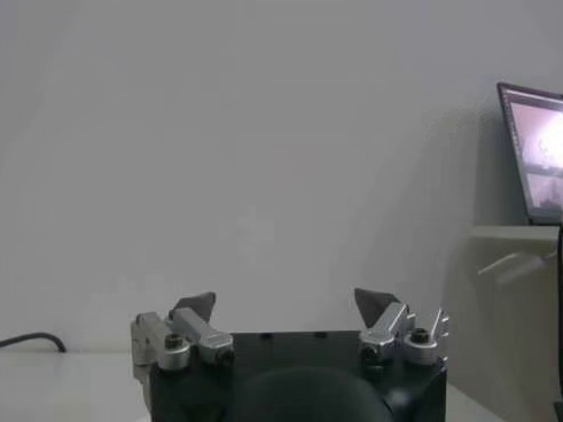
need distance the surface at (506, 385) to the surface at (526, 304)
Approx. 0.152 m
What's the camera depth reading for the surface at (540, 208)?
Approx. 0.571 m
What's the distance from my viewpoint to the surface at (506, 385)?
Approx. 0.655 m
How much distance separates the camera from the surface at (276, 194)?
Approx. 0.571 m
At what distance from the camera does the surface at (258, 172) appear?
Approx. 0.564 m
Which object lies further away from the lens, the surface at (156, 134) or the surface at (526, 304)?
The surface at (526, 304)
